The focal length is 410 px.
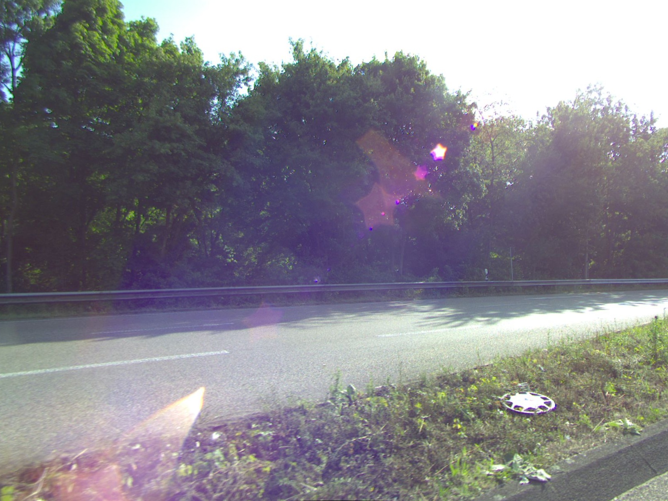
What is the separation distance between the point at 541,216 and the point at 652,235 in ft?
49.9

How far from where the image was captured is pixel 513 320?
9735 millimetres

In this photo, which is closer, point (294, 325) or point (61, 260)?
point (294, 325)

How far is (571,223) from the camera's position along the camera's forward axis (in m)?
33.0

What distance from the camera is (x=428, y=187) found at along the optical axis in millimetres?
25977

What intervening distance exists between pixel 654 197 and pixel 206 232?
38.8m

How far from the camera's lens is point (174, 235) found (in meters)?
17.9

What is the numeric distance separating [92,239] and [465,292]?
18000 mm

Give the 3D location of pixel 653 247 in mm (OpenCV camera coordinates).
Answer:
(28022, -257, 35607)

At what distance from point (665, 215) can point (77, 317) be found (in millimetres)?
45396

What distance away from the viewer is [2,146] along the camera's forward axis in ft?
57.9

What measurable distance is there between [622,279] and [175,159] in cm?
3421

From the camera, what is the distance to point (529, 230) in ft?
93.3

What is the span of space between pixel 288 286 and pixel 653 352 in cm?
1242

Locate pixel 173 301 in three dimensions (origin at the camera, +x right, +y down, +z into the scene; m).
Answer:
(-6.33, 1.95, 16.29)

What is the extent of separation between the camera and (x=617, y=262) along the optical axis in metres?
35.8

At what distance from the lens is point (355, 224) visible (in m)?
23.7

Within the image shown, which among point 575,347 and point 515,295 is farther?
point 515,295

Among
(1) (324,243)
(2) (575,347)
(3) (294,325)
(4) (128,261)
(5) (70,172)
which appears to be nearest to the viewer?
(2) (575,347)

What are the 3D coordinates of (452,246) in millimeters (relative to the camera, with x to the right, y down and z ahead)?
(8661, -298, 29899)

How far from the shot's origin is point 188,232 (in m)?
21.3

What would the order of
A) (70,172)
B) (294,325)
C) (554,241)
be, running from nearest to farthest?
(294,325), (70,172), (554,241)

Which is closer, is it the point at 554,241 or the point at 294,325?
the point at 294,325
